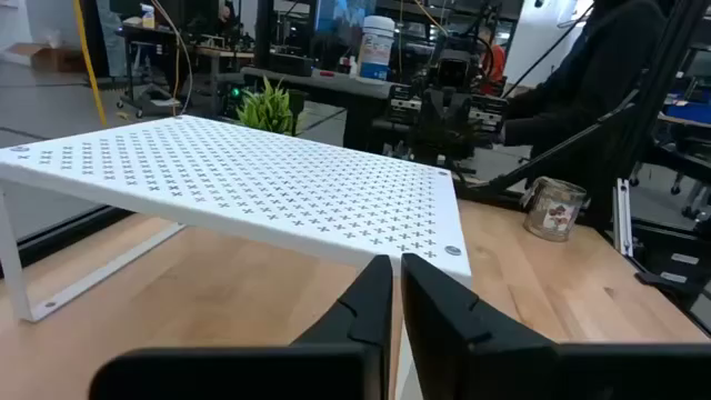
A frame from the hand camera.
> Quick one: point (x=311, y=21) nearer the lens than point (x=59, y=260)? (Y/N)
N
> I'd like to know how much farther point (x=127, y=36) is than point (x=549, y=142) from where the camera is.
123.3 inches
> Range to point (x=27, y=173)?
8.9 inches
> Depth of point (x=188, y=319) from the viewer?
12.3 inches
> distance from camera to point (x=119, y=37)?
152.3 inches
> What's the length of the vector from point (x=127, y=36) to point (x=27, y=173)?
182.6 inches
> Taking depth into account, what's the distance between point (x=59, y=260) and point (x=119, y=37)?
181.2 inches
